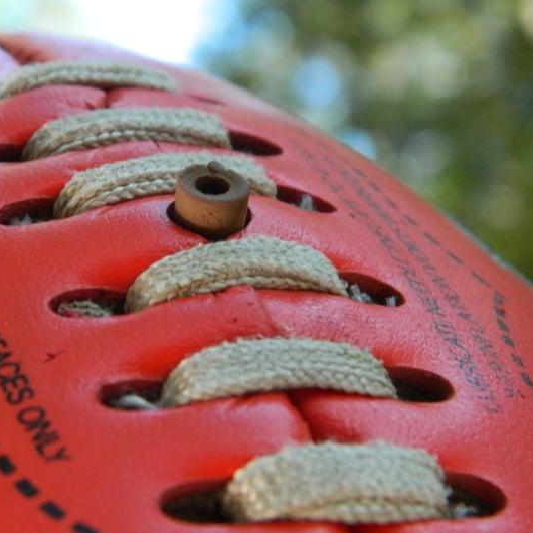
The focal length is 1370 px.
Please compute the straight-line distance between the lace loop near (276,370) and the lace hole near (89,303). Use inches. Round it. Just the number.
1

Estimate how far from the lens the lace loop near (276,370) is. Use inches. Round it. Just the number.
6

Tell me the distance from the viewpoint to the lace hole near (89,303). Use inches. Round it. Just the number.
6

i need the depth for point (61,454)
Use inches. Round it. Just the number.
6

